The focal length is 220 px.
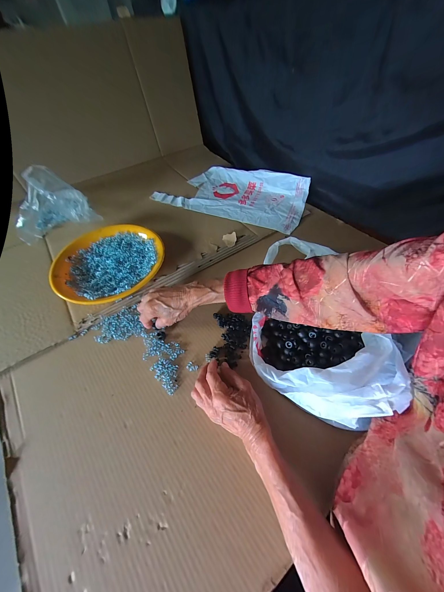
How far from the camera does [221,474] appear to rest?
1.005 feet

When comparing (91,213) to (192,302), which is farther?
(91,213)

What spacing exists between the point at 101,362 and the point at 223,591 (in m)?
0.344

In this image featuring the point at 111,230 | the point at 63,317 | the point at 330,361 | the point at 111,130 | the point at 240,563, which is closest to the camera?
the point at 240,563

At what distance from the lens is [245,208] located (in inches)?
26.27

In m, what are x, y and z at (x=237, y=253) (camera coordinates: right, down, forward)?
(0.039, -0.110, 0.567)

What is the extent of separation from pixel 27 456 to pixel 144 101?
1015 millimetres

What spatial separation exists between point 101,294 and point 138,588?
0.420 m

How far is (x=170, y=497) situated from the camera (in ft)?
0.964

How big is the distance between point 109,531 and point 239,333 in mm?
319

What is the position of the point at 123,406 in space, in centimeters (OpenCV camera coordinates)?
(-16.0, 18.0, 36.0)

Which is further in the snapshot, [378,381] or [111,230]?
[111,230]

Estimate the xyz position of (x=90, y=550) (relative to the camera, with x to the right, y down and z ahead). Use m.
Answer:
(-0.159, 0.307, 0.267)

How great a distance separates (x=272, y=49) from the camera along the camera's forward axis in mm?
571

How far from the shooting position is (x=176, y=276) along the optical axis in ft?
1.707

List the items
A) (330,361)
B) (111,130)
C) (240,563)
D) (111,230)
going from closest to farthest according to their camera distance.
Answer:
(240,563), (330,361), (111,230), (111,130)

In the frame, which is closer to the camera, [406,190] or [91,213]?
[406,190]

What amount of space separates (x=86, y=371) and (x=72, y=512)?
18.9 centimetres

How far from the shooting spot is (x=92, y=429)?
0.341 meters

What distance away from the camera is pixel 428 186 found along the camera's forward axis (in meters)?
0.464

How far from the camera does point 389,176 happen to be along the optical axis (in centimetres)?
50.0

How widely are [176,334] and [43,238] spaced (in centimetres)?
50.2

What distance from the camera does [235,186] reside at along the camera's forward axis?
749mm
